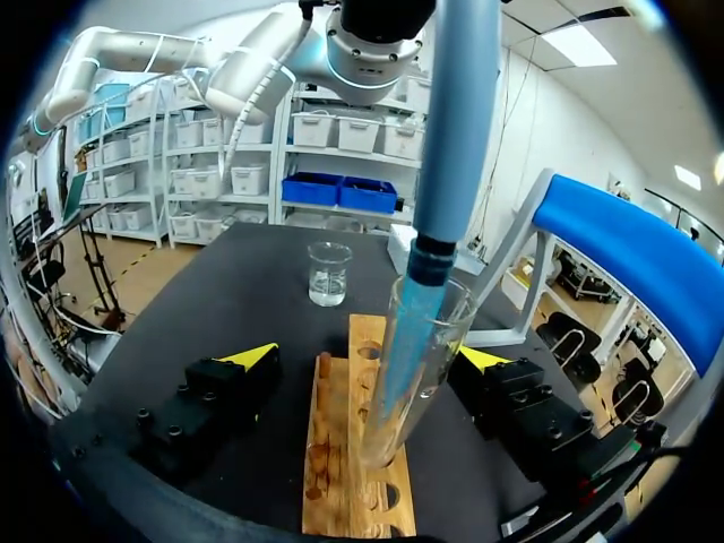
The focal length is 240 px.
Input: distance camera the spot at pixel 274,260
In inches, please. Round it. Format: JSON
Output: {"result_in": 18}
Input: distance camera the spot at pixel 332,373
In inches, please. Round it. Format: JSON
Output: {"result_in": 9}
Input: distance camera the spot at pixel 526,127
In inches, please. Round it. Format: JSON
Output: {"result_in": 74}
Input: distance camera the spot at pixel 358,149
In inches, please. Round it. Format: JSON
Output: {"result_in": 60}
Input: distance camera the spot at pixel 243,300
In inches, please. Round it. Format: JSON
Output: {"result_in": 13}
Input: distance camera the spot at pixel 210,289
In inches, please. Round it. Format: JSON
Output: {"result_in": 14}
